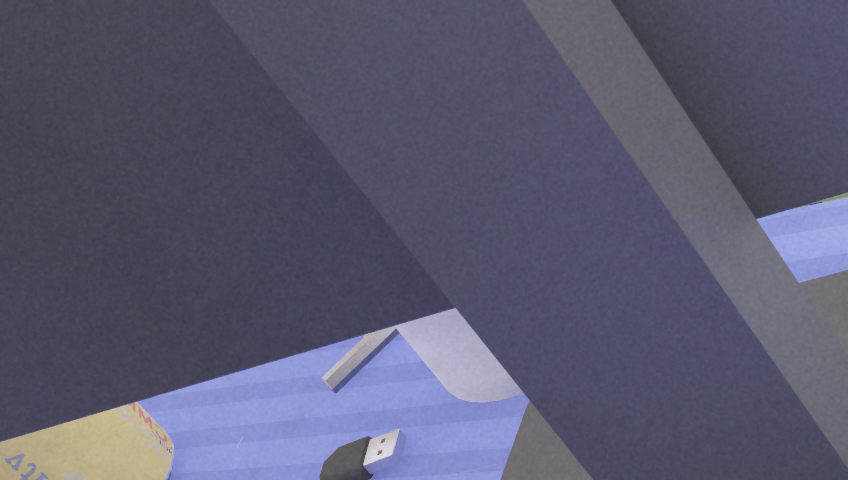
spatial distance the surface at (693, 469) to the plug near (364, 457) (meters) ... 0.20
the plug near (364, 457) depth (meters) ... 0.53
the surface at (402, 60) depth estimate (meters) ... 0.30
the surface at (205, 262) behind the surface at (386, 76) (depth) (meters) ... 0.09
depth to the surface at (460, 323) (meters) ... 0.50
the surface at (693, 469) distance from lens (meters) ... 0.35
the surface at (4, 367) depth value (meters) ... 0.45
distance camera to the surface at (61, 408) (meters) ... 0.45
